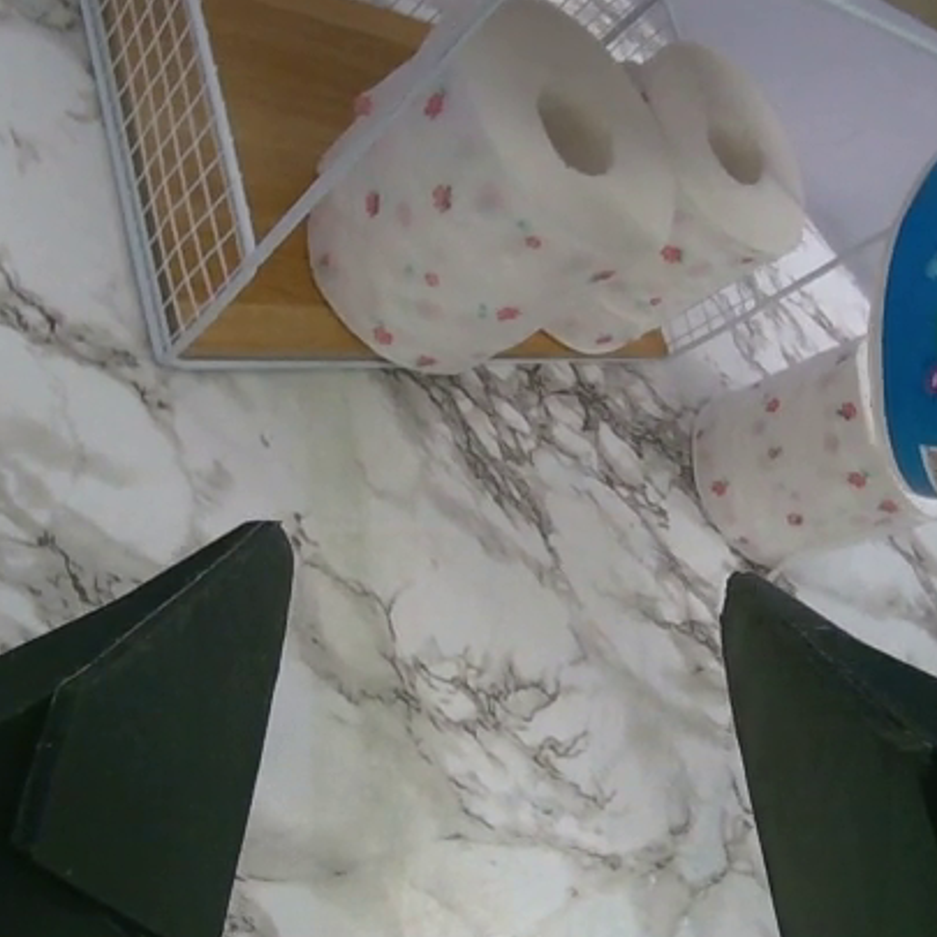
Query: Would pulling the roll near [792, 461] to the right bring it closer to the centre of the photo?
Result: no
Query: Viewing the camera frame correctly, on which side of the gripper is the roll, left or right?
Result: right
